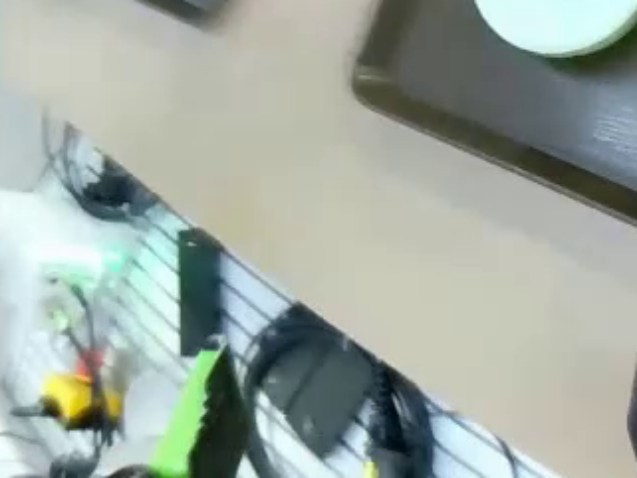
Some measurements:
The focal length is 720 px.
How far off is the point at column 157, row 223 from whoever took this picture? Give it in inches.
That's 34.9 in.

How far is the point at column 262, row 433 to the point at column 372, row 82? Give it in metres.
Estimated: 0.417 m.

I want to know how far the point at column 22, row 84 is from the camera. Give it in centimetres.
I'd say 85.4 cm.

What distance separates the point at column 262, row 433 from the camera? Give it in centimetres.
It's 75.4 cm away.

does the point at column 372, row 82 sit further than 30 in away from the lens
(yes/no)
no

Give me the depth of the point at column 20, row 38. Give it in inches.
About 34.3 in from the camera.

